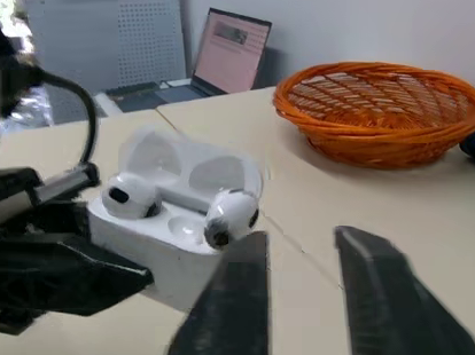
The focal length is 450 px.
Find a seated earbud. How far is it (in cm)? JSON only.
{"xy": [131, 197], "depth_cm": 15.6}
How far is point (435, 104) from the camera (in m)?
0.678
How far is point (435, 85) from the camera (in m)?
0.679
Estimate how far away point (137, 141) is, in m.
0.167
